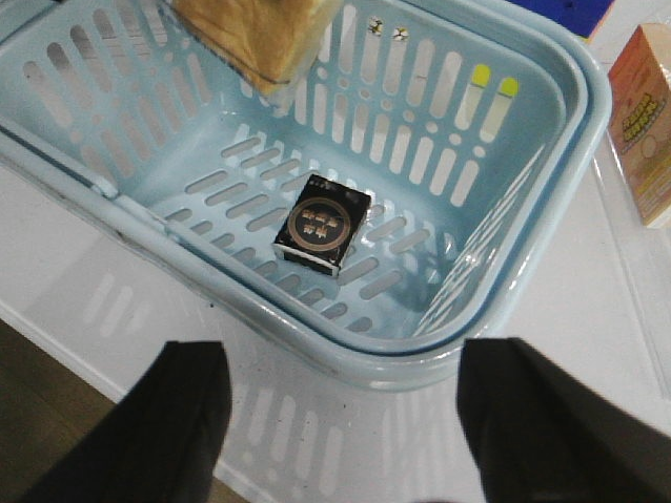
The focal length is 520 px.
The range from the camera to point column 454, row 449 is 36.2cm.
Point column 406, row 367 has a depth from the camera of 19.7cm.
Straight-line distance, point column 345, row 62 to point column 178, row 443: 33.7cm.
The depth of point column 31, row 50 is 29.8cm.
